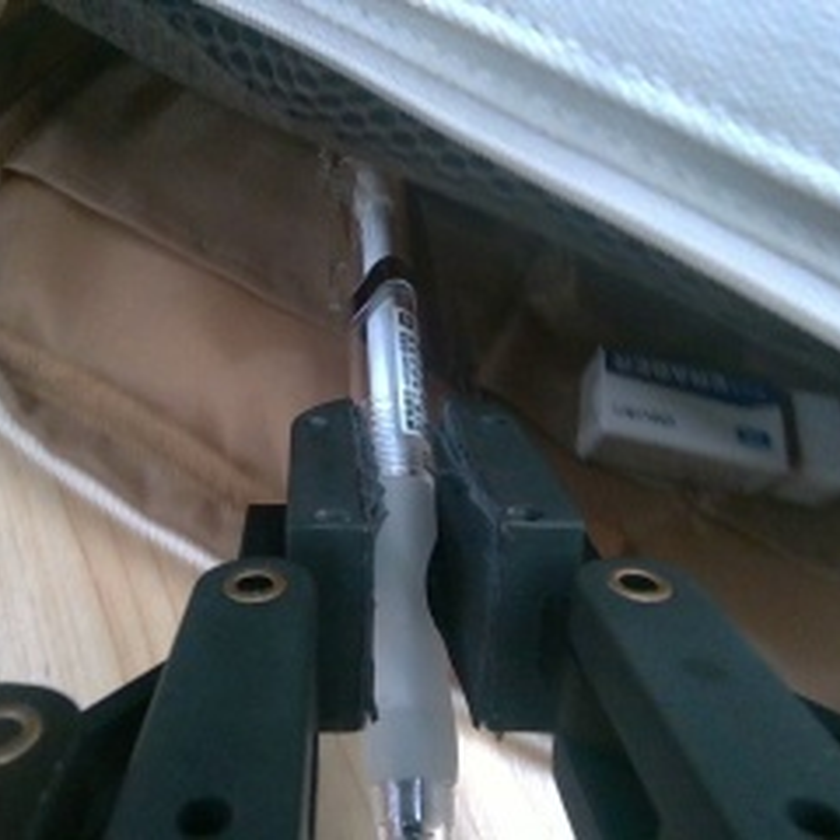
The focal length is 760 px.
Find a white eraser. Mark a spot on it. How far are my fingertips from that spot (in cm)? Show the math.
Where the fingertips would meet: at (390, 477), depth ≈ 11.2 cm
White eraser: at (684, 425), depth ≈ 12.7 cm
Forward = object depth - fingertip depth = 12.7 - 11.2 = 1.5 cm
Right of the fingertips ≈ 5.1 cm
Down from the fingertips ≈ -0.8 cm
Distance = sqrt(forward^2 + right^2 + down^2) = sqrt(1.5^2 + 5.1^2 + (-0.8)^2) = 5.4 cm
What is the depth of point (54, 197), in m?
0.162
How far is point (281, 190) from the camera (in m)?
0.161
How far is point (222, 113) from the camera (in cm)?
16.9
